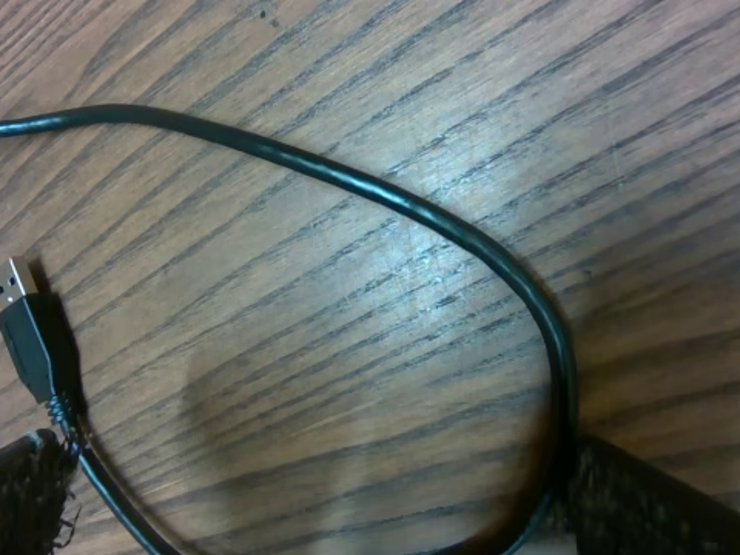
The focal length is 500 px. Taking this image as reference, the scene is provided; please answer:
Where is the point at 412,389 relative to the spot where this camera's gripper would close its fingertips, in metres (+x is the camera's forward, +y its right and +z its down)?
(0.015, 0.018, -0.010)

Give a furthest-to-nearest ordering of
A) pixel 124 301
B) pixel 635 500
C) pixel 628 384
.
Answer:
pixel 124 301
pixel 628 384
pixel 635 500

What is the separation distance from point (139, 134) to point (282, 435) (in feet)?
0.280

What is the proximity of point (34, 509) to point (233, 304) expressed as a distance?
58mm

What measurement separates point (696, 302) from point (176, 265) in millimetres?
113

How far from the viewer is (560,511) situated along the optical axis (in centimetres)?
10.3

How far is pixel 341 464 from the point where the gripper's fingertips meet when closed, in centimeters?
2.3

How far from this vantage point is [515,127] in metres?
0.102

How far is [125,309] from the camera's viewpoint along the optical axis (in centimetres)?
13.0

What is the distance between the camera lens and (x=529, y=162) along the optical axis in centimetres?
10.1

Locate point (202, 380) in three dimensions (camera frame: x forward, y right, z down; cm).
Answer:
(12.4, -4.3, 2.6)

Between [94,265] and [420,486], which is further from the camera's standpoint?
[94,265]

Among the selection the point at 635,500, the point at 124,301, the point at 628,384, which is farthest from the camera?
the point at 124,301

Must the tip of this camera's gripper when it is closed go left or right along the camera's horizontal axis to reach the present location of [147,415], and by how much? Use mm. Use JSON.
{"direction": "left", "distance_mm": 51}

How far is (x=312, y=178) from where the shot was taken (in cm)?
11.4

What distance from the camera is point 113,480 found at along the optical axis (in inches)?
5.26

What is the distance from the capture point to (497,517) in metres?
0.107

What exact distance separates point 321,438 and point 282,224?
0.167 feet

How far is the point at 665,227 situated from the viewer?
96 millimetres

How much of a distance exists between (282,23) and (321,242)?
51 millimetres

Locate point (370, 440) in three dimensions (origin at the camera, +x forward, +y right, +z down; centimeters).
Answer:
(11.3, 0.0, 3.7)

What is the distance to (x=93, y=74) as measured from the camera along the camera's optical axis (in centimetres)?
12.9

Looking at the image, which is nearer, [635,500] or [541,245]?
[635,500]

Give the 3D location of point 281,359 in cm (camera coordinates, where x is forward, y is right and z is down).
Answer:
(11.8, -2.1, 2.0)

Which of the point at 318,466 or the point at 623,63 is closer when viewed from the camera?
the point at 623,63

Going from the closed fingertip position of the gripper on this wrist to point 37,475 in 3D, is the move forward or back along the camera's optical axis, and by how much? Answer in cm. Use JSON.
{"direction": "back", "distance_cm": 1.8}

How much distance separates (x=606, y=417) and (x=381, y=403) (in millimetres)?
44
